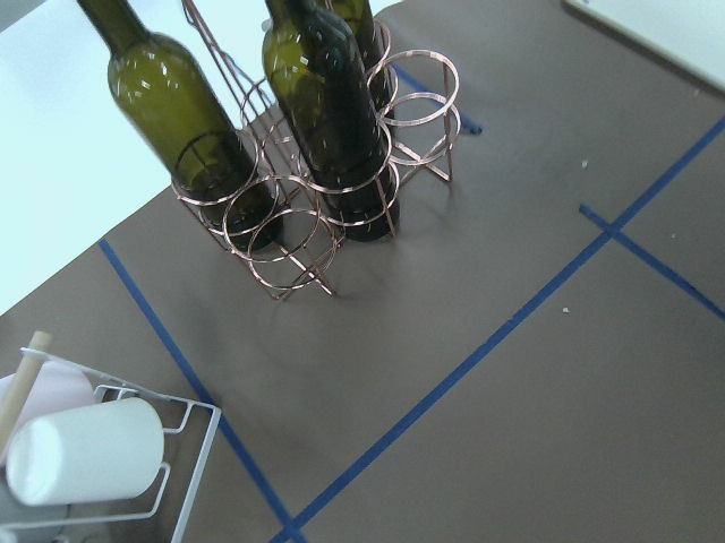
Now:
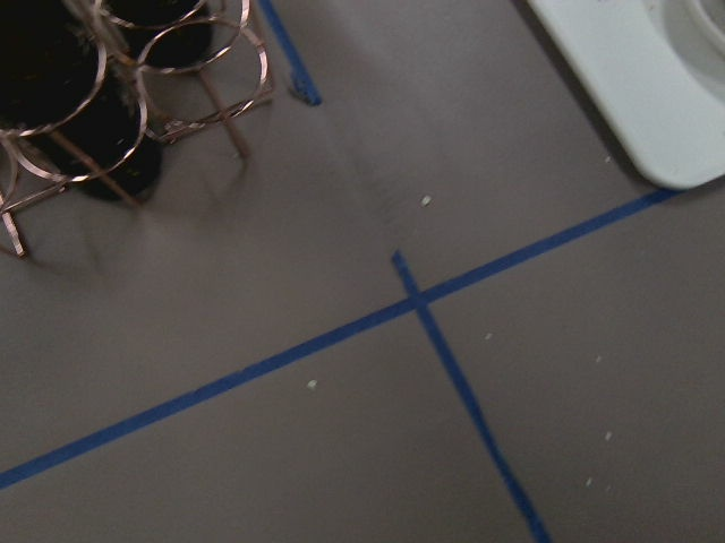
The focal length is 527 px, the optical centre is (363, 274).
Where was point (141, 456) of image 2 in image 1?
[470, 393]
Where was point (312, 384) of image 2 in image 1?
[565, 310]
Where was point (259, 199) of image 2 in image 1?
[470, 205]
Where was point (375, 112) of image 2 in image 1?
[521, 124]
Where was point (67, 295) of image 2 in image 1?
[371, 309]
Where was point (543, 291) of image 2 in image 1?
[698, 193]
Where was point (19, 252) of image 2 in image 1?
[330, 293]
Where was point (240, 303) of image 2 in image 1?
[490, 274]
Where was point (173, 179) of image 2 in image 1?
[406, 214]
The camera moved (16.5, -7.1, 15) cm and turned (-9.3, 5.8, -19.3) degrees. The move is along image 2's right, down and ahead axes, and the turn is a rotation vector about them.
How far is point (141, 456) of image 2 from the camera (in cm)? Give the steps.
Match in image 1: (470, 393)
Lens distortion: small
Without the rotation = (470, 393) rotated by (9.3, -5.8, 19.3) degrees = (385, 325)
Parallax in x = 385 - 141 = 244 px
Pixels from centre = 385 - 363 = 22 px
Depth = (focal length * move right - pixels from centre * move ahead) / parallax = (527 * 16.5 - 22 * 15) / 244 = (8695.5 - 330) / 244 = 8365.5 / 244 = 34.3 cm
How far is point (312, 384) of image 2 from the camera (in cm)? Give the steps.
Match in image 1: (565, 310)
Lens distortion: small
Without the rotation = (565, 310) rotated by (9.3, -5.8, 19.3) degrees = (497, 280)
Parallax in x = 497 - 312 = 185 px
Pixels from centre = 497 - 363 = 134 px
Depth = (focal length * move right - pixels from centre * move ahead) / parallax = (527 * 16.5 - 134 * 15) / 185 = (8695.5 - 2010) / 185 = 6685.5 / 185 = 36.1 cm
